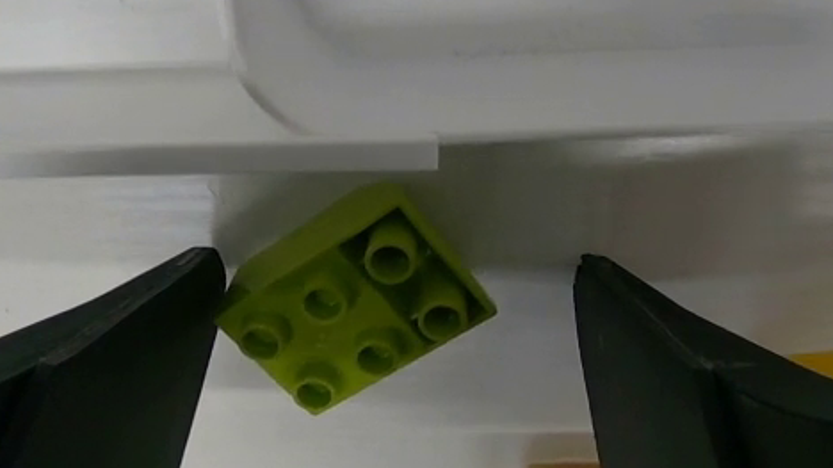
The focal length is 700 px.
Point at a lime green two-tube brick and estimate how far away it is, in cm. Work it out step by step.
Location: (365, 289)
Edge pixels: (256, 362), (442, 240)
Size in the image = √((442 - 256)² + (362 - 240)²) = 222 px
Physical size ≈ 4.4 cm
Depth = focal length · physical size / size in the image = 700 · 4.4 / 222 = 13.9 cm
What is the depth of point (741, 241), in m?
0.147
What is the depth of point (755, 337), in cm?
15.8
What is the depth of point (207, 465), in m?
0.183
